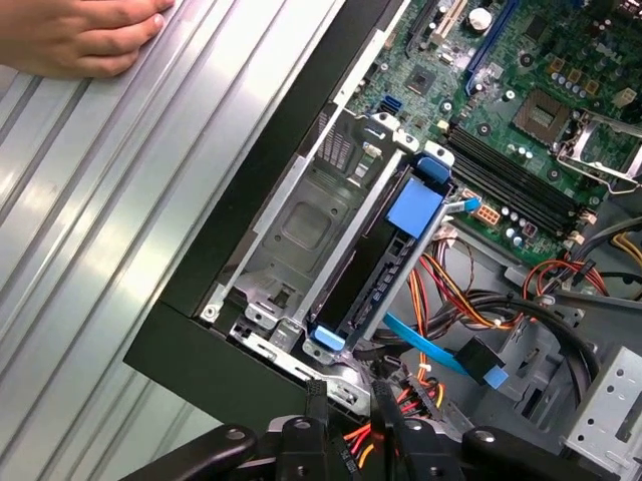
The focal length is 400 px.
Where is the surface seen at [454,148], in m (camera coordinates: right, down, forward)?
(0.120, -0.087, 0.353)

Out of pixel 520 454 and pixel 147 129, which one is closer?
pixel 520 454

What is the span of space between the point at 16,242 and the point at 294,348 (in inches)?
12.27

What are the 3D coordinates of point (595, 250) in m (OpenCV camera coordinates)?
(0.259, 0.004, 0.370)

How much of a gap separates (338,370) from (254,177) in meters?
0.109

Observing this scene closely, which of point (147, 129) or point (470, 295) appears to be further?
point (147, 129)

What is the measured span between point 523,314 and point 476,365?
0.180 meters

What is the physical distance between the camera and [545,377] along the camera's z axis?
36.2 cm

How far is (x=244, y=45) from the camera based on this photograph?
1.217 feet

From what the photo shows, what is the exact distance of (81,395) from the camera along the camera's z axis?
1.203 ft

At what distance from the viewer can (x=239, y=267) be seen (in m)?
0.201

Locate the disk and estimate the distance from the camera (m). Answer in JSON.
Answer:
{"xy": [372, 273], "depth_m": 0.217}

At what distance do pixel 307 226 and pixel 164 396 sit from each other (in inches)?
8.19

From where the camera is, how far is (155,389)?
1.211 ft

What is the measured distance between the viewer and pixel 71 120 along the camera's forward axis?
36.5 centimetres

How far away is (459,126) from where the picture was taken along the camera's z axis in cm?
35.7

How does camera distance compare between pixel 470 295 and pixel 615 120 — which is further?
pixel 615 120

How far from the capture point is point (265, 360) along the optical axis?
203mm
